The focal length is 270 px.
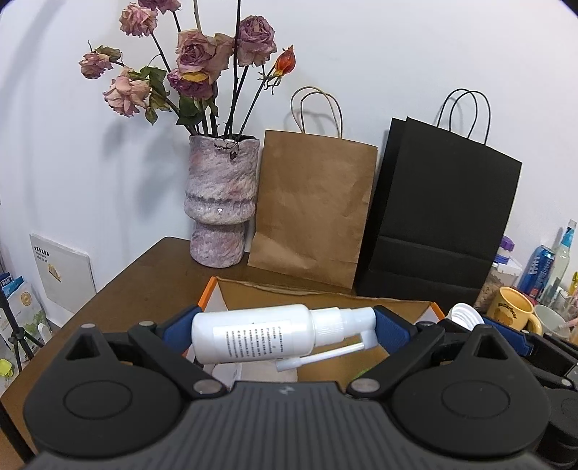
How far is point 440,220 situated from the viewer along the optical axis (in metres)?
0.405

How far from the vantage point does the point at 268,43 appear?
0.910 ft

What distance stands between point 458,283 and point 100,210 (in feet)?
2.938

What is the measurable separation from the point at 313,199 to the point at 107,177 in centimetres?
54.2

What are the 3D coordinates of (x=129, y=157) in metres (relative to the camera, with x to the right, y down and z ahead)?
(-0.386, -0.206, 0.556)

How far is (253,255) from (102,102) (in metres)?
0.562

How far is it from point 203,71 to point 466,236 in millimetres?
490

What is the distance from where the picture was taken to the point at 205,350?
11.3cm

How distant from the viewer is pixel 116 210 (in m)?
0.619

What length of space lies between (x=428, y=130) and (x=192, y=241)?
1.532 feet

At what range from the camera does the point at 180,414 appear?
0.047 metres

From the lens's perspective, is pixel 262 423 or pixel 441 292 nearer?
pixel 262 423

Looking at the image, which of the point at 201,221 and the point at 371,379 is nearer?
the point at 371,379

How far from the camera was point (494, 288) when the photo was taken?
1.441 feet

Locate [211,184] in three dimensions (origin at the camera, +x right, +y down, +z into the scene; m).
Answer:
(-0.124, -0.093, 0.421)

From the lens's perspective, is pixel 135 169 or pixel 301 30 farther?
pixel 135 169

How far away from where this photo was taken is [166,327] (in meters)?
0.102

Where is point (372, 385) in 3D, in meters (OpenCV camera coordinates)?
(0.022, 0.037, 0.060)

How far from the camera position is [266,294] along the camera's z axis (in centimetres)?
36.3

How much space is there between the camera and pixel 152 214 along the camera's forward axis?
608mm

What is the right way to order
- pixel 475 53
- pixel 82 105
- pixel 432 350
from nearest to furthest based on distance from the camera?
pixel 432 350
pixel 475 53
pixel 82 105

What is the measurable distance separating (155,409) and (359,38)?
1.884 feet

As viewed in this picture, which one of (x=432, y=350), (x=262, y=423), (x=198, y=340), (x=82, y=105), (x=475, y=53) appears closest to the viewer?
(x=262, y=423)
